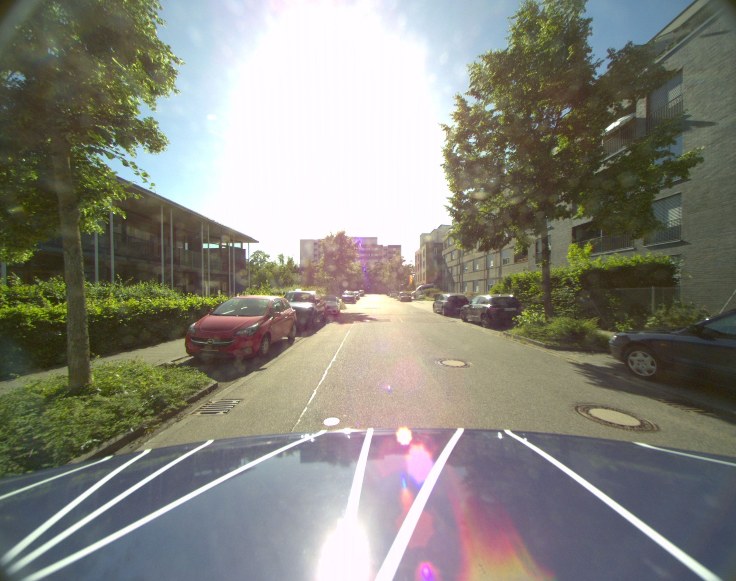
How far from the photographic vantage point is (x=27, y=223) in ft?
11.3

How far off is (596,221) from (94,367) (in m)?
12.1

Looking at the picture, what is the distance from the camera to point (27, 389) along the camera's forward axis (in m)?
4.55

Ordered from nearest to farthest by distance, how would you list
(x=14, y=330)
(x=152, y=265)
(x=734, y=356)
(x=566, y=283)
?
(x=734, y=356) → (x=14, y=330) → (x=566, y=283) → (x=152, y=265)

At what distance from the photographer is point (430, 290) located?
53036 millimetres

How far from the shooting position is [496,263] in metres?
31.5

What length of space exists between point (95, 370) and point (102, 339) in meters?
1.34

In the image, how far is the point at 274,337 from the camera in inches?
277

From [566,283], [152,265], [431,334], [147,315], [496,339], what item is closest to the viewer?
[147,315]

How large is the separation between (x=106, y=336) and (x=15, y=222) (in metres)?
4.15

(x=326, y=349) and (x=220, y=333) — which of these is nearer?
(x=220, y=333)

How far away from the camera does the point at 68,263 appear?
3.11 metres

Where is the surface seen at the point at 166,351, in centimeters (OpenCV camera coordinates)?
(-556, 168, 741)

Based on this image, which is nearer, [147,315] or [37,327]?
[37,327]

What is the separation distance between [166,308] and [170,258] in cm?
1080

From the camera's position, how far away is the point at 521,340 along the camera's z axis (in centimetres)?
838

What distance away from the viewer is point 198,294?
2365 centimetres

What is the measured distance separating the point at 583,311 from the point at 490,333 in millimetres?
3850

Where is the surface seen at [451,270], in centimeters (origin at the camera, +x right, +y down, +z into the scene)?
(1589, -382, 5029)

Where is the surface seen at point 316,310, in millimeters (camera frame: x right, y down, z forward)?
(-2257, 918, 11919)

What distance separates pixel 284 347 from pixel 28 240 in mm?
5662

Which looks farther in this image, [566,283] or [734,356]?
[566,283]

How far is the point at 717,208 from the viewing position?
11.1 meters
